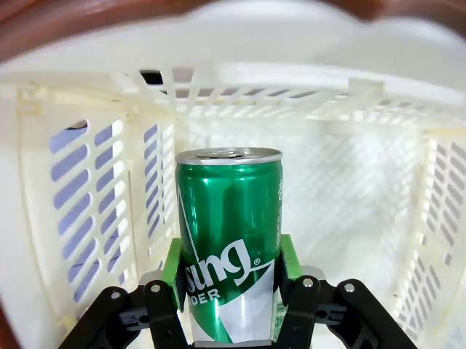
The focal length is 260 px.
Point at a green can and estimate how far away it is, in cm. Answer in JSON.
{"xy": [228, 185], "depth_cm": 10.6}
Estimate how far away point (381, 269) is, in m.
0.231
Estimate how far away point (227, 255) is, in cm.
11.1
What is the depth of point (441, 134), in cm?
17.3
